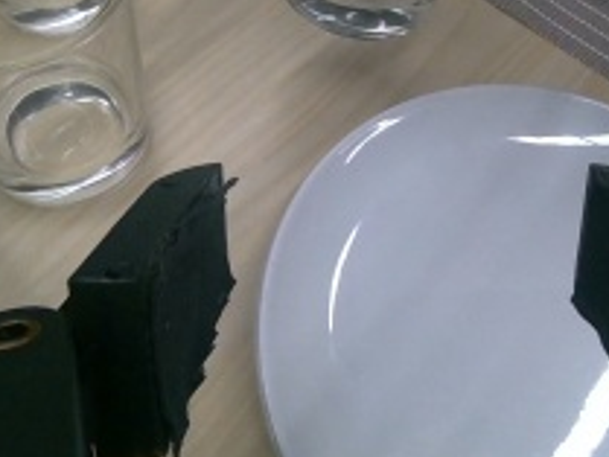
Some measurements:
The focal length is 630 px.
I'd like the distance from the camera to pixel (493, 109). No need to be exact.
Approx. 25 centimeters
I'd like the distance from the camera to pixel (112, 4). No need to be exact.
Approx. 18 centimeters
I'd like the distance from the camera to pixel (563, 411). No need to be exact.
Approx. 21 centimeters
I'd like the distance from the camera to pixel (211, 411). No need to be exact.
Approx. 21 centimeters
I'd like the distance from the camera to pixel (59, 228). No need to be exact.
Approx. 24 centimeters
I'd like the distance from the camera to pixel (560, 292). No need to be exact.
Approx. 23 centimeters
